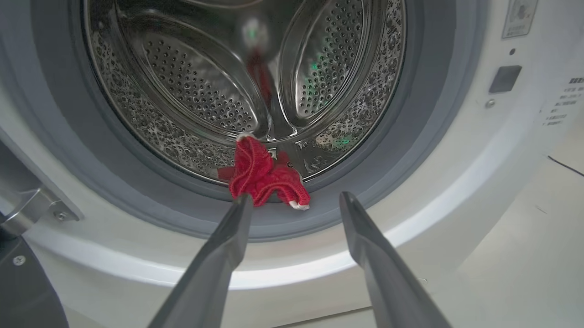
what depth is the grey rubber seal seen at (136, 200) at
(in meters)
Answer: 0.206 m
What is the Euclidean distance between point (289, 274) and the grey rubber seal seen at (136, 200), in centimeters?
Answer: 20.5 cm
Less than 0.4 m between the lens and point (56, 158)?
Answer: yes
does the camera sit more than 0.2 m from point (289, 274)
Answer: yes
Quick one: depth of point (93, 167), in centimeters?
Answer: 17.7 cm
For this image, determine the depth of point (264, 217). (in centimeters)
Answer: 24.9 cm
